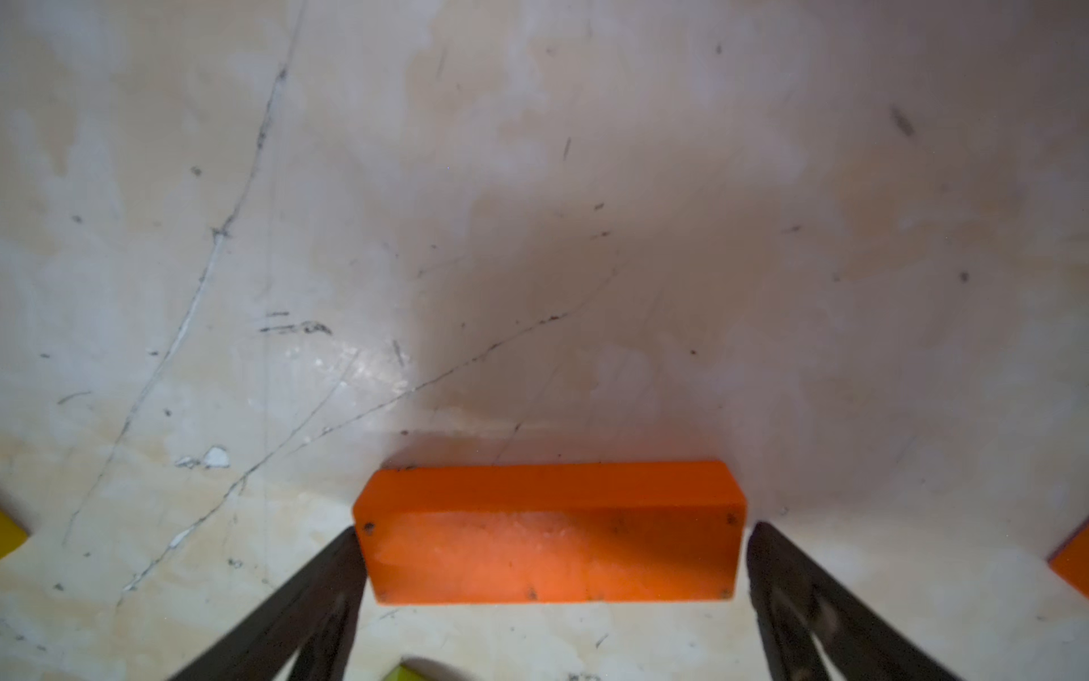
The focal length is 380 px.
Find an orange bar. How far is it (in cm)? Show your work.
Pixel: (584, 530)
Edge pixels: (359, 538), (741, 530)
Apparent size = sqrt((741 - 359)**2 + (538 - 530)**2) = 382 px
Actual size ~ 8.9 cm
Depth = focal length * actual size / apparent size = 380 * 8.9 / 382 = 8.9 cm
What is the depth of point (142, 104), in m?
0.075
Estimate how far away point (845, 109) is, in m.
0.075
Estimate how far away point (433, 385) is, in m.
0.094
